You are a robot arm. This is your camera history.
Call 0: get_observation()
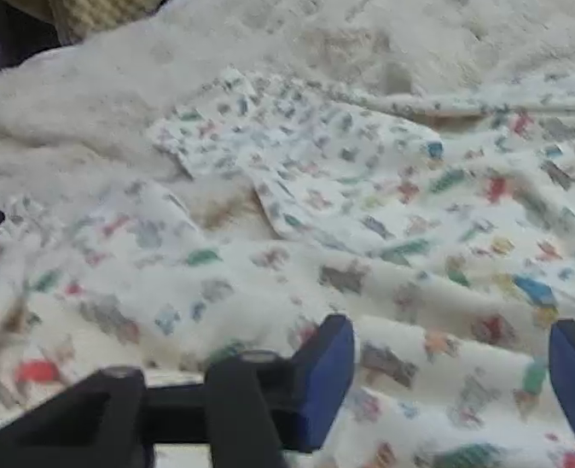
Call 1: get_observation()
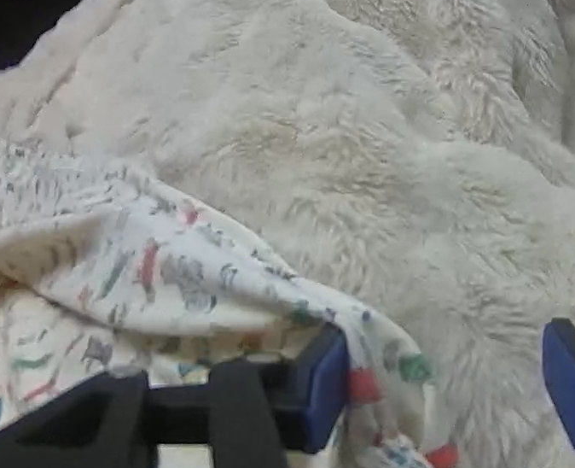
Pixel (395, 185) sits 10.2 inches from the camera.
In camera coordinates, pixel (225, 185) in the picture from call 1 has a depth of 11.6 inches.
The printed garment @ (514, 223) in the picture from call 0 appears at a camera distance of 11.2 inches.
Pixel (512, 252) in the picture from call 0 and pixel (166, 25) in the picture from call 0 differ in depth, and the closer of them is pixel (512, 252) in the picture from call 0.
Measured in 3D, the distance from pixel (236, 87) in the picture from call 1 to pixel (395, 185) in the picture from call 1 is 4.5 inches.
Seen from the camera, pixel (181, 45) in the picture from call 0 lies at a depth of 32.3 inches.
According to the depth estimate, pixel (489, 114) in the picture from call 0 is 16.0 inches from the camera.
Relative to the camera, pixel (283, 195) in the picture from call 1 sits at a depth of 10.7 inches.
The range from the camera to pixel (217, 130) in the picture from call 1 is 12.4 inches.
